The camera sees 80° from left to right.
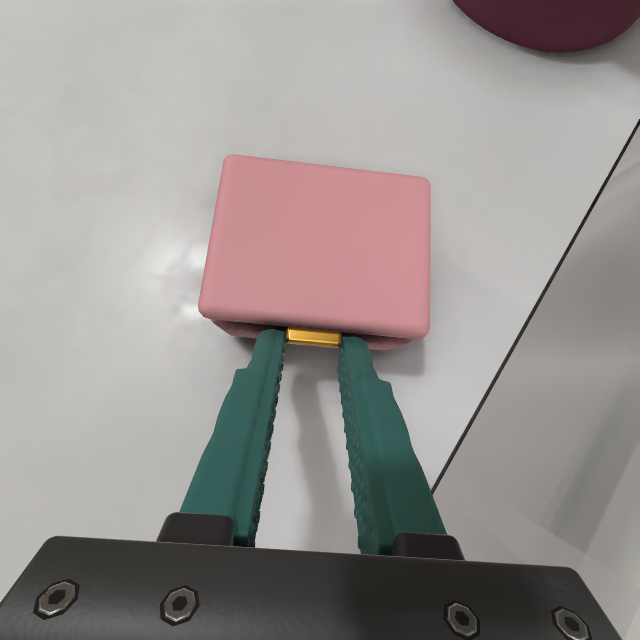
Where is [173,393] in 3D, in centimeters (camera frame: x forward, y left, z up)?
(20.9, 8.1, -4.1)

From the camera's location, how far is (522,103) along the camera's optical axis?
0.831ft

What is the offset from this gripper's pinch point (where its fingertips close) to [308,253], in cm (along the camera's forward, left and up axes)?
(-0.3, 0.1, 4.2)

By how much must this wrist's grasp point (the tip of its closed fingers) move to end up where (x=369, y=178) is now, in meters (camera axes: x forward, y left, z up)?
(0.009, -0.027, 0.080)

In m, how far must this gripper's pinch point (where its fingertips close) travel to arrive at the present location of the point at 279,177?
0.080

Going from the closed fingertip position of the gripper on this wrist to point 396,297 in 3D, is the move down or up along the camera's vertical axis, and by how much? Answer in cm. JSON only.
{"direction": "up", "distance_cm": 2.3}

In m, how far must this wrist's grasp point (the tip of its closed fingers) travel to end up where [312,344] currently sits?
0.008

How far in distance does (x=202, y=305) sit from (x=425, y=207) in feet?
0.359

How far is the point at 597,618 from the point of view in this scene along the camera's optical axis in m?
0.052

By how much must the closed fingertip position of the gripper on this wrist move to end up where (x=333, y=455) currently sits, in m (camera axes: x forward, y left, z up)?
(0.041, -0.011, -0.061)

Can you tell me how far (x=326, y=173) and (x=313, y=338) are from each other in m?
0.078

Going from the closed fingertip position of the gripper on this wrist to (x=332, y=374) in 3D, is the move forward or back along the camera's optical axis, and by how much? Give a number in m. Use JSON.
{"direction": "forward", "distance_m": 0.049}

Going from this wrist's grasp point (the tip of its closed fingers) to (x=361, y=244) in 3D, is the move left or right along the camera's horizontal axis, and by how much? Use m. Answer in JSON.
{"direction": "right", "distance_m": 0.022}

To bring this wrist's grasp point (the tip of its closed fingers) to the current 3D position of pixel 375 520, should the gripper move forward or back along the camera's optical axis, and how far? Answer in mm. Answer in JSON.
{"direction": "back", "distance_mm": 91}

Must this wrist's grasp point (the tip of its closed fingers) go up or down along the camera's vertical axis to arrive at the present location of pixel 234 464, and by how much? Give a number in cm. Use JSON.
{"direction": "down", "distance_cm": 1.9}

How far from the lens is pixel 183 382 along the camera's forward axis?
210 millimetres

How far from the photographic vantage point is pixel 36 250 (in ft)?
0.709

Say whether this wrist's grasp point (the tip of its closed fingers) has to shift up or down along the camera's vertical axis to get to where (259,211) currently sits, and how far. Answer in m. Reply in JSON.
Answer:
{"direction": "up", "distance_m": 0.062}

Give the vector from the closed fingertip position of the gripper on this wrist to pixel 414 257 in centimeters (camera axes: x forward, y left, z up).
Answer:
(0.0, -4.5, 4.1)

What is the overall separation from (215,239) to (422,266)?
9.1cm
